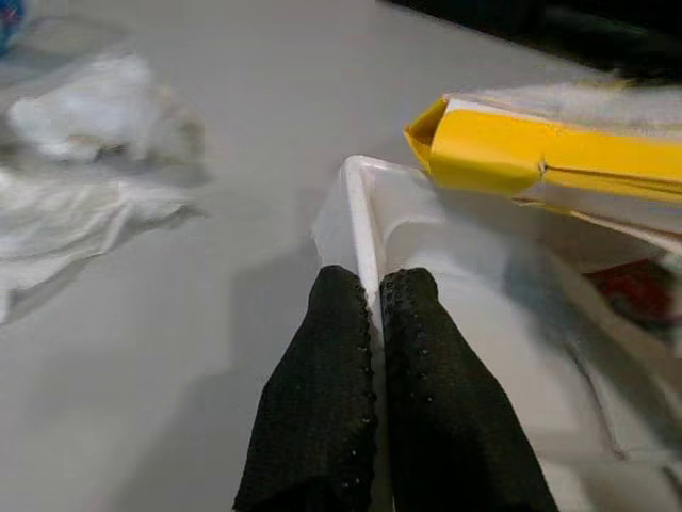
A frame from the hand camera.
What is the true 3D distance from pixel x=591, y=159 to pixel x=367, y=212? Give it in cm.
5.6 cm.
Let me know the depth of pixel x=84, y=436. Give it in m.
0.095 m.
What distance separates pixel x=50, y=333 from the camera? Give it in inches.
4.4 in.
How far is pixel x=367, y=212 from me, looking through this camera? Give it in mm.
113 mm.
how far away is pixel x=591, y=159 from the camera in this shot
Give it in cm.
10.2 cm.
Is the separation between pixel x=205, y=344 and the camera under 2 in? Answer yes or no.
No.
